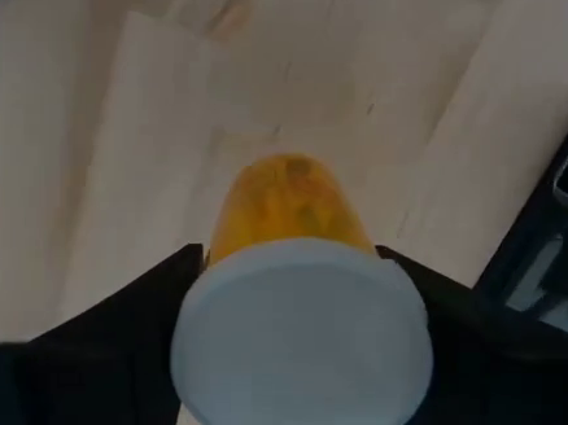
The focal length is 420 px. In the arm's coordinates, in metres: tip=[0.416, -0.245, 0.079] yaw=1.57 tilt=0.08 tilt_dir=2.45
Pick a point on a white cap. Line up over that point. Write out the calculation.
White cap: pixel (297, 346)
Going straight down, the gripper lands at: (293, 268)
Gap right in the picture ≈ -0.005 m
Gap up in the picture ≈ 0.006 m, ignoring height (the point only appears below the landing spot because of the viewpoint)
Picture right, in the arm's axes = (cos(yaw), sin(yaw)) = (cos(1.57), sin(1.57)) = (0.001, 1.000)
Picture up, in the arm's axes = (-sin(yaw), cos(yaw)) = (-1.000, 0.001)
Move = gap right · picture right + gap up · picture up = -0.005 · (0.001, 1.000) + 0.006 · (-1.000, 0.001) = (-0.006, -0.005) m
Goal = tip + move = (0.416, -0.245) + (-0.006, -0.005) = (0.410, -0.250) m
Length of the move = √((-0.006)² + (-0.005)²) = 0.008 m
Lined up before the move (within 0.02 m)? 0.008 < 0.02, so yes
